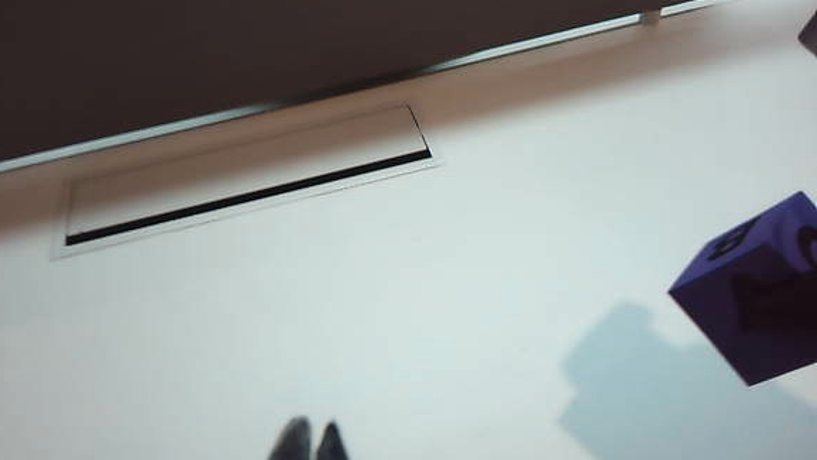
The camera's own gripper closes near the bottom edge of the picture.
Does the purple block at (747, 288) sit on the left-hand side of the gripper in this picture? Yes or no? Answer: no
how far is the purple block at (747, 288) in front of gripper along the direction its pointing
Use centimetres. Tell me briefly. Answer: 15.1 centimetres.
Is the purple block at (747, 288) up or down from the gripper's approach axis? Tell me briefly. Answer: Move down.
